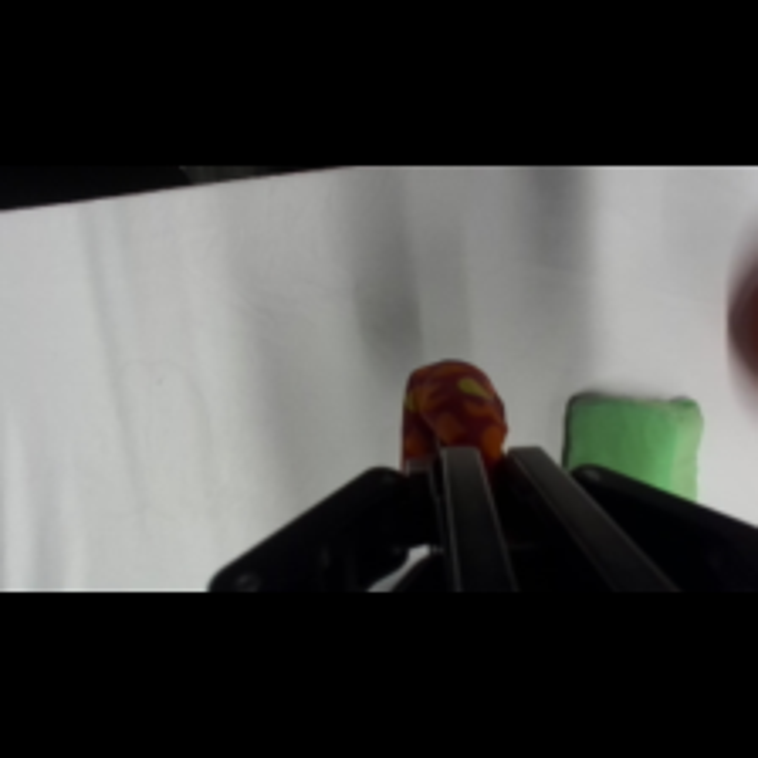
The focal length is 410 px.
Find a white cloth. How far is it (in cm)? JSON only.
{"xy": [184, 373], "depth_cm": 30.2}
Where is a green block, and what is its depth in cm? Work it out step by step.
Pixel: (651, 444)
Opposite edges: (565, 436), (699, 451)
Size in the image = √((699 − 565)² + (451 − 436)²) = 135 px
Actual size ≈ 9.4 cm
Depth = focal length × actual size ÷ size in the image = 410 × 9.4 ÷ 135 = 28.5 cm
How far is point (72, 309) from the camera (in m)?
0.293
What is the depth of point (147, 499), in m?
0.310
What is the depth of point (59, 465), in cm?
30.4
